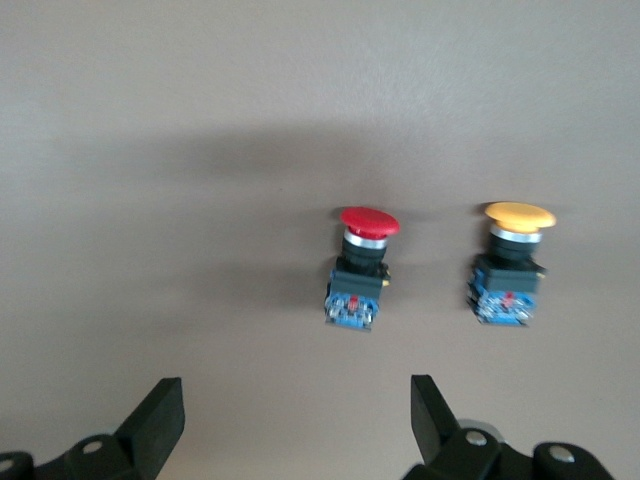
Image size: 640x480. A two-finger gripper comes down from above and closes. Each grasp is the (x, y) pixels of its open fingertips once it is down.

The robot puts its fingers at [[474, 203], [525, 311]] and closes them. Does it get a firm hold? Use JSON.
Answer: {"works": true}

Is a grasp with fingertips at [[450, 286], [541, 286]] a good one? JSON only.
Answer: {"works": true}

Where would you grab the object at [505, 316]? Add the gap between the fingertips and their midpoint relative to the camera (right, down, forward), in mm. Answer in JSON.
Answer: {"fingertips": [[461, 259], [548, 262]], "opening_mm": 59, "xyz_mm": [124, 13, 262]}

